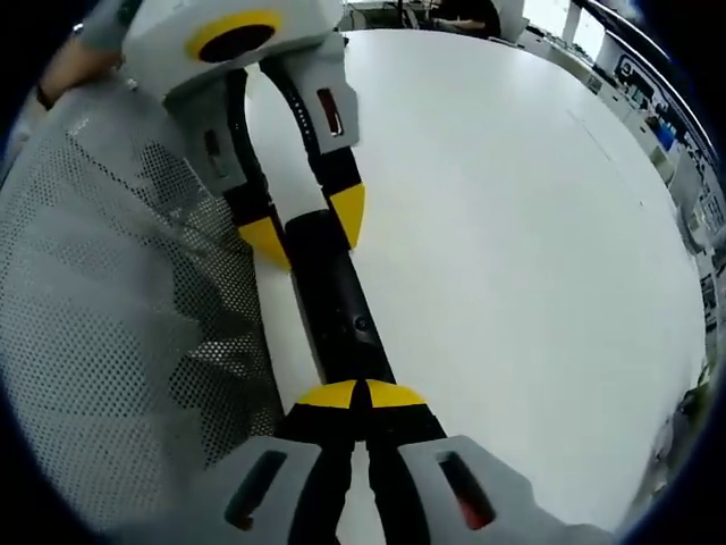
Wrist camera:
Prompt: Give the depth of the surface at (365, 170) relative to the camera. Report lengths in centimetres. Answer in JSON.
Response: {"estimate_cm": 19.5}

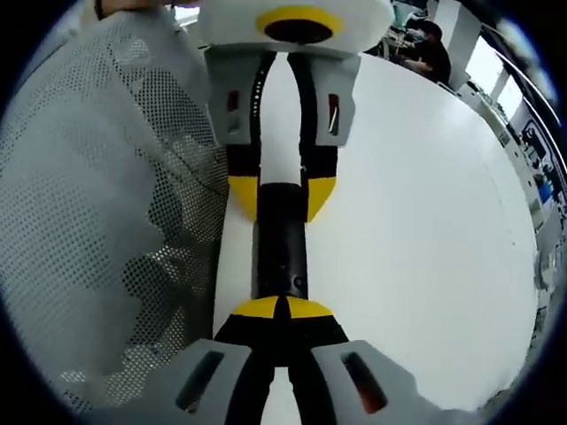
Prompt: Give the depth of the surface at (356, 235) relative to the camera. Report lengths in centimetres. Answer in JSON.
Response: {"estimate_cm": 16.3}

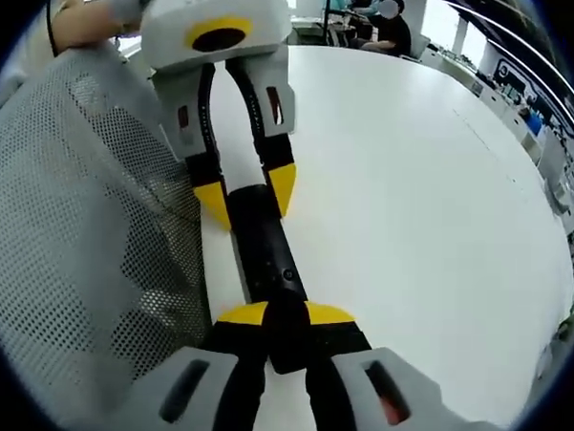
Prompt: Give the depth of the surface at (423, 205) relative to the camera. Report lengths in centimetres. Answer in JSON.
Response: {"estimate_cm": 18.5}

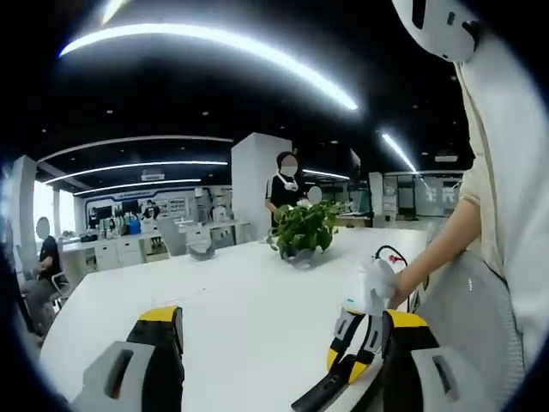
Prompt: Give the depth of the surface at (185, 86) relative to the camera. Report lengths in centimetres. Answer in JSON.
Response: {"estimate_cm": 175.3}

